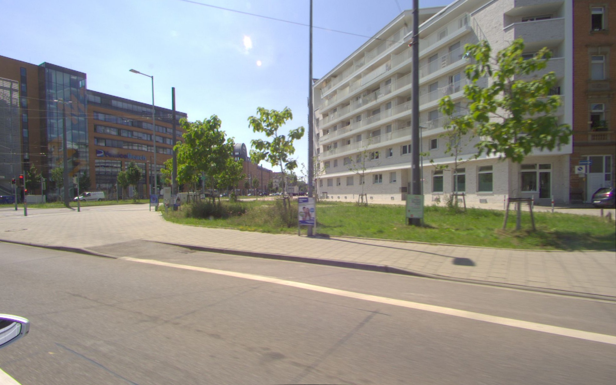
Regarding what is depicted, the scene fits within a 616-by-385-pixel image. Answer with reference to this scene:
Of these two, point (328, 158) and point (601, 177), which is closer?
point (601, 177)

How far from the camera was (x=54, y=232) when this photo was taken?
1274 centimetres

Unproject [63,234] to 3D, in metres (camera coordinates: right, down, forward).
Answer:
(-9.47, 1.34, 12.17)

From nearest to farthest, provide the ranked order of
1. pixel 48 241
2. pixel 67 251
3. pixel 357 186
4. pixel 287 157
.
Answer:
pixel 67 251
pixel 48 241
pixel 287 157
pixel 357 186

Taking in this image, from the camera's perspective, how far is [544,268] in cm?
621

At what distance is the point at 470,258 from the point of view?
7.15 m

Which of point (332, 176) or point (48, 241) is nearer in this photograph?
point (48, 241)

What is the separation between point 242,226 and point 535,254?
31.2 feet

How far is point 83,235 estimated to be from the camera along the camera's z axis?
11766 millimetres

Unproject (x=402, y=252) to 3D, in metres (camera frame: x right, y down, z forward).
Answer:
(2.37, 1.30, 7.90)

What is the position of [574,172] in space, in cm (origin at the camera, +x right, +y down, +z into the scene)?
(2054, -191, 2436)

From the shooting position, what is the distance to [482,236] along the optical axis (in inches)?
380

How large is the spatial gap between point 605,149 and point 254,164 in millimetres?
27330

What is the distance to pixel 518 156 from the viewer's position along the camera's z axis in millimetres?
8528

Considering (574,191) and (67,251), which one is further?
(574,191)

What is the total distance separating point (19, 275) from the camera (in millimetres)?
6360

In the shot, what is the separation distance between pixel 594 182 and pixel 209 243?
96.6 feet

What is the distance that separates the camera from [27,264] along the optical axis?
734 cm

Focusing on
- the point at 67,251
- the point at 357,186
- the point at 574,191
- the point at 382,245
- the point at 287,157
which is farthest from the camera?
the point at 357,186

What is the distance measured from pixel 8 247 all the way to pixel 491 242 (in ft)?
47.9

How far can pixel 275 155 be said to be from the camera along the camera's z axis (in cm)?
1437

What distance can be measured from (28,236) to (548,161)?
33.3m

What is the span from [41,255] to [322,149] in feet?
169
